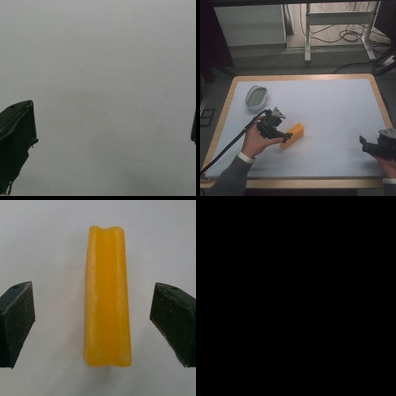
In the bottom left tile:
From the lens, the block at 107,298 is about 12.7cm away.
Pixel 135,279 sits 21.1cm from the camera.
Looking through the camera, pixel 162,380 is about 18.0cm away.
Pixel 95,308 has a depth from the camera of 12.3cm.
